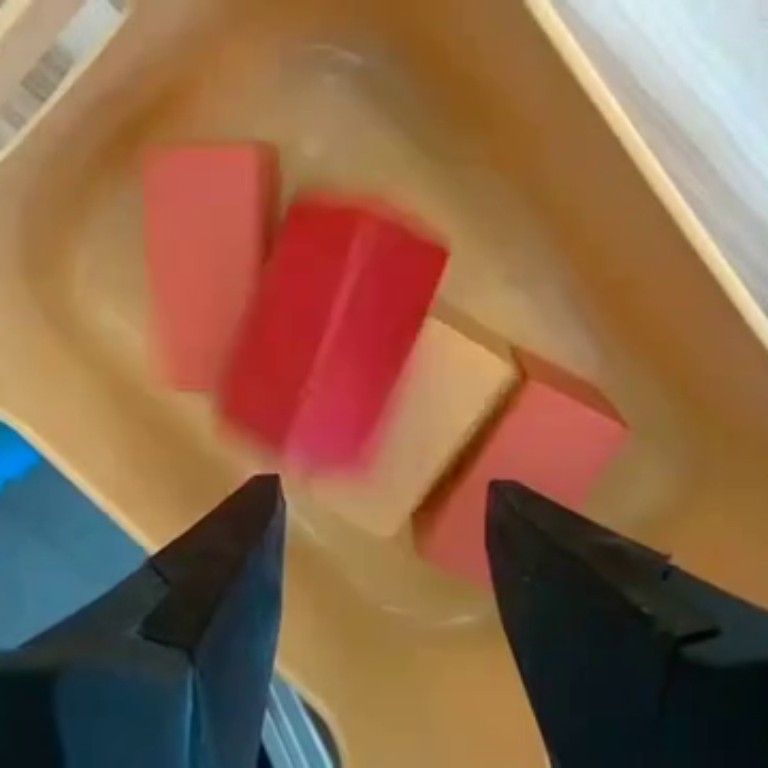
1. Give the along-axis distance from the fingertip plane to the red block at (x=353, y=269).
4.9 centimetres
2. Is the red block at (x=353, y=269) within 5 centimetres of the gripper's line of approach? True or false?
true
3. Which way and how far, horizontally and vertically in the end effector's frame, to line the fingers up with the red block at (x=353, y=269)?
left: 0.5 centimetres, up: 2.9 centimetres
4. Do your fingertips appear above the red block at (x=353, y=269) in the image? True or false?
false
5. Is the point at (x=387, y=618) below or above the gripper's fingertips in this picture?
below
